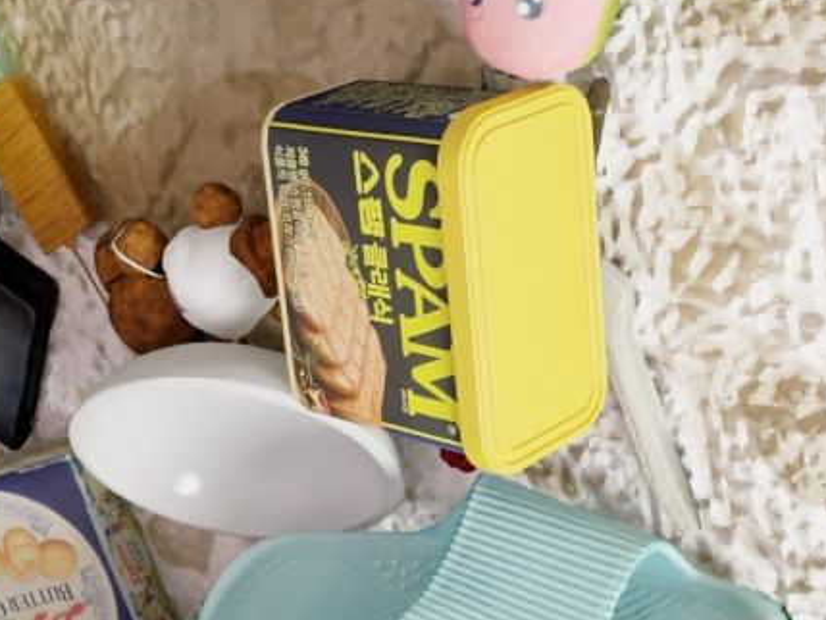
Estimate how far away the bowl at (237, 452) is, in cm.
78.8
